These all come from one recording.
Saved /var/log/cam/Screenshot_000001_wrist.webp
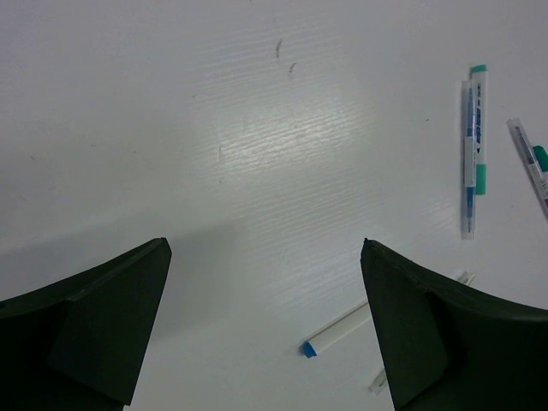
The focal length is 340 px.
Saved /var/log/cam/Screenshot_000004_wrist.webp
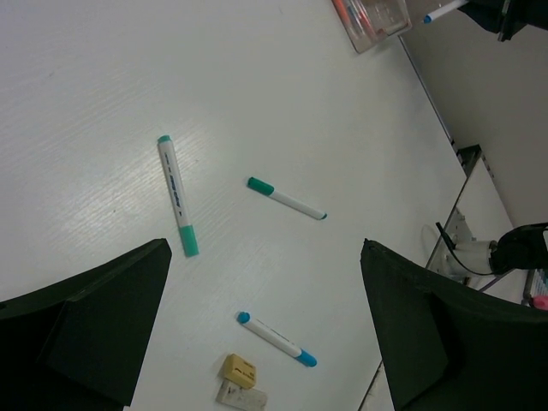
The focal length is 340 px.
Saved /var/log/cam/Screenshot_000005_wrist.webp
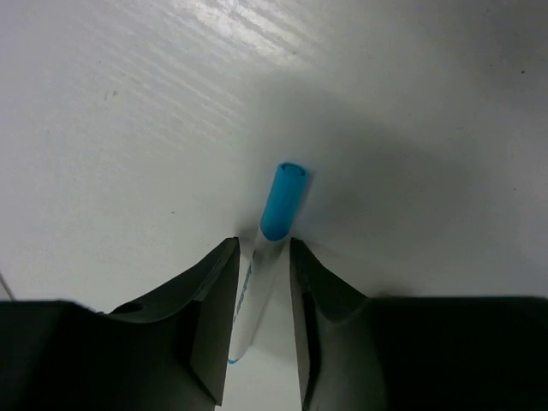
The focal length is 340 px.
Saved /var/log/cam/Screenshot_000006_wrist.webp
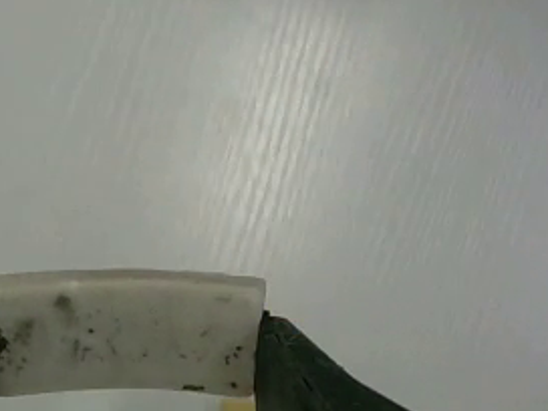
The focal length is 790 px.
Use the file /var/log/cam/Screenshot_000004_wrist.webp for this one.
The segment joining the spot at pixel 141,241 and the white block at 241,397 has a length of 18.5 cm.
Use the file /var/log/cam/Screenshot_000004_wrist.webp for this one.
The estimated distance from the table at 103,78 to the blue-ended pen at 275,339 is 32.1 cm.
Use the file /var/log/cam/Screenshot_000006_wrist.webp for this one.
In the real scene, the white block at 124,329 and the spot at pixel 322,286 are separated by 17.8 cm, point to point.
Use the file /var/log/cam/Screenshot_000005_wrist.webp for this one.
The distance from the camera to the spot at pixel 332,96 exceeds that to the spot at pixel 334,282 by 2.3 cm.
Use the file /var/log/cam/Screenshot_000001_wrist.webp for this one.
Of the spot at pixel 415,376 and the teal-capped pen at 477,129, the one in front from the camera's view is the spot at pixel 415,376.
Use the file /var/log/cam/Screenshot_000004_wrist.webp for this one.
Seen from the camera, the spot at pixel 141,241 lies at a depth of 31.0 cm.
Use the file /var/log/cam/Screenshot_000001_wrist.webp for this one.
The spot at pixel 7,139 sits 19.2 cm from the camera.
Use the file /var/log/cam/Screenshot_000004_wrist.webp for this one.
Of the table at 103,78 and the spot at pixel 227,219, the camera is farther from the spot at pixel 227,219.
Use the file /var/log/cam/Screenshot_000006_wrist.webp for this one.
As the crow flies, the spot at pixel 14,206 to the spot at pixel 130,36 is 8.4 cm.
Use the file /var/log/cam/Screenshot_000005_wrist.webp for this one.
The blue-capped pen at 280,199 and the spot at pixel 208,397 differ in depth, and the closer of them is the spot at pixel 208,397.
